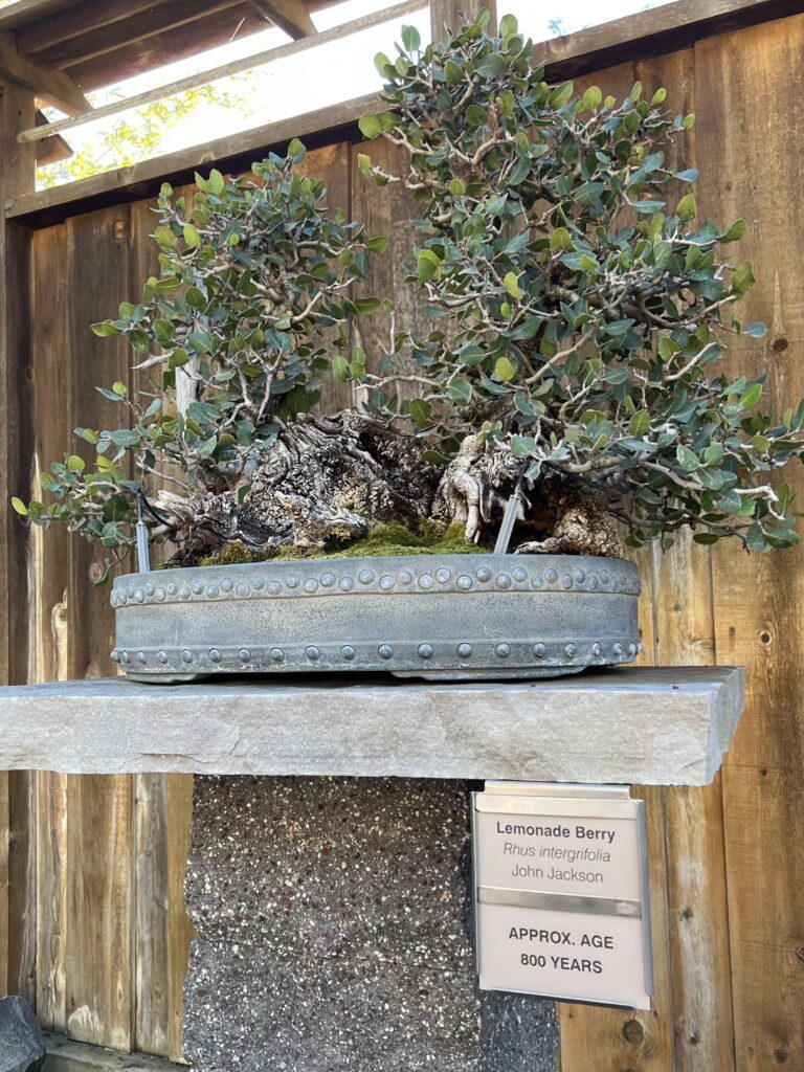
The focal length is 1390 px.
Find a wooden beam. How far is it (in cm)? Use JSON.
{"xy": [186, 164], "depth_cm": 264.8}
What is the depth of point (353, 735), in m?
1.498
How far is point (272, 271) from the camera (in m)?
1.896
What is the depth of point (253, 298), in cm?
187.3
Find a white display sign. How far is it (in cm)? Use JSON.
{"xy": [563, 893], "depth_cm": 148.6}
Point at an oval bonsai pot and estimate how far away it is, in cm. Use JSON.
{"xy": [382, 619], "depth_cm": 152.9}
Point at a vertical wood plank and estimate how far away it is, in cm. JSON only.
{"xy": [90, 657], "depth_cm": 280.0}
